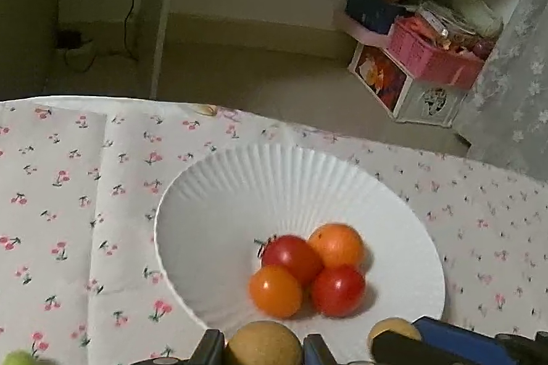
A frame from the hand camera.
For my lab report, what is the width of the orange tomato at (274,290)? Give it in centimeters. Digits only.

3.6

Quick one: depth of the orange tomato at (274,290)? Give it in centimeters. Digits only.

28.6

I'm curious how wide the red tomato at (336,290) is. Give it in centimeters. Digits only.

3.5

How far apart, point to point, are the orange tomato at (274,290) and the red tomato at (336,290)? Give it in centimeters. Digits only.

4.1

